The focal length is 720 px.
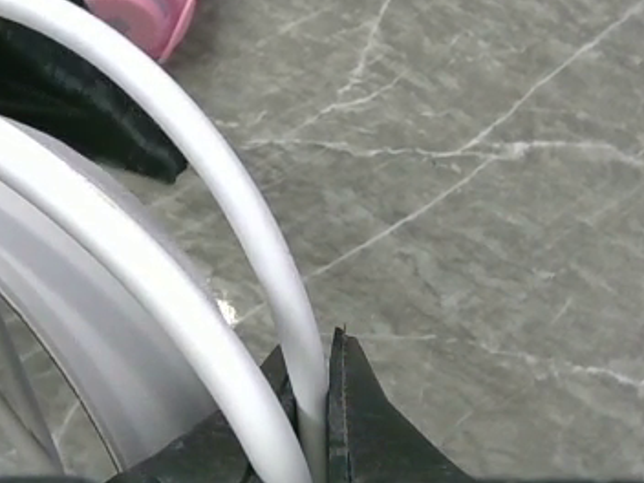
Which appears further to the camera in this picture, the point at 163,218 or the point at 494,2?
the point at 494,2

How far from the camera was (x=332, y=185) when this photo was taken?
21.42 inches

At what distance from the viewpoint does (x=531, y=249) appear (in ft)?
1.78

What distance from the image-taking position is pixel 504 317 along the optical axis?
0.52 metres

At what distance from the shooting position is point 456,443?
0.49m

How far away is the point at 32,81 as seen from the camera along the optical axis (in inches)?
9.67

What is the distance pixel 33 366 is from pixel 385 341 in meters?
0.24

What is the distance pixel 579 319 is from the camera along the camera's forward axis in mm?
529

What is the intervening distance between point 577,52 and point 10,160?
23.48 inches

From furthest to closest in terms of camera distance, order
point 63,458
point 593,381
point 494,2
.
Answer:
1. point 494,2
2. point 593,381
3. point 63,458

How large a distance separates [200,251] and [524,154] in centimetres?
26.3

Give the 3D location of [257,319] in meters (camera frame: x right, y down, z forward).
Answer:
(-0.045, 0.054, 0.504)

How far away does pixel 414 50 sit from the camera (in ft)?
1.93

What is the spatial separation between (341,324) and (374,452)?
1.403 feet

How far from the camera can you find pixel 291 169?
0.55 m

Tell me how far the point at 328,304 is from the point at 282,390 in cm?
40.3

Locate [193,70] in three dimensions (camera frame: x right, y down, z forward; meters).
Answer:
(-0.099, -0.132, 0.563)

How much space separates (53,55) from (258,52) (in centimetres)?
34.9

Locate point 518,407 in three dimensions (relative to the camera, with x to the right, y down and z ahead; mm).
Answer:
(140, 118, 505)

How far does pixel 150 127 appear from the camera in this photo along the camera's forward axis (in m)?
0.26

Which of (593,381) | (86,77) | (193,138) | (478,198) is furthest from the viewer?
(478,198)

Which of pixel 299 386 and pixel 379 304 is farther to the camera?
pixel 379 304

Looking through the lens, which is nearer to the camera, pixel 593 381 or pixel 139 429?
pixel 139 429
